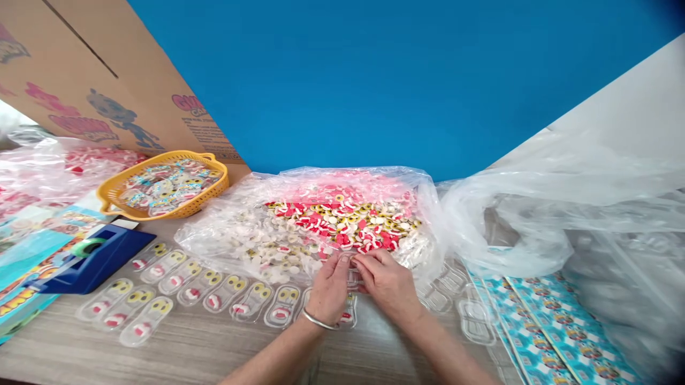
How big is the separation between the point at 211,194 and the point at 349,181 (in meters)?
0.345

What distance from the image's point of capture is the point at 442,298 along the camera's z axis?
33.5 centimetres

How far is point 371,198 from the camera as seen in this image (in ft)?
1.355

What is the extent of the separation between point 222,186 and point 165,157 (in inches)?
7.99

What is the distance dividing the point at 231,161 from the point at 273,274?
478 mm

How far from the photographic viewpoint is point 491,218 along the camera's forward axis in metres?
0.475

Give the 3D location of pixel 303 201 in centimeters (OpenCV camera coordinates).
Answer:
(-8.6, 3.2, 42.5)

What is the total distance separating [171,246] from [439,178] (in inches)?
33.77

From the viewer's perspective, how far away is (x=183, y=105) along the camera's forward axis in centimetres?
38.5

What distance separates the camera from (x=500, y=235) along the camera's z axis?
44.1cm

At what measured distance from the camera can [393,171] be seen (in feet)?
1.187

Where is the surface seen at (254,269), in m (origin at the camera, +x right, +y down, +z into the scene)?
(-0.173, 0.215, 0.348)

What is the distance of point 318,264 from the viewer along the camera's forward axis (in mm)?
355

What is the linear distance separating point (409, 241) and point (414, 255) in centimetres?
3.7

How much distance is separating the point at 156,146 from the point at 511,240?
1.072 metres

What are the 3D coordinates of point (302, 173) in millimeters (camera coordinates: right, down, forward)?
(-84, -59, 397)

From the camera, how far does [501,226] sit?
1.501 ft

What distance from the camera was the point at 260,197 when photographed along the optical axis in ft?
1.434
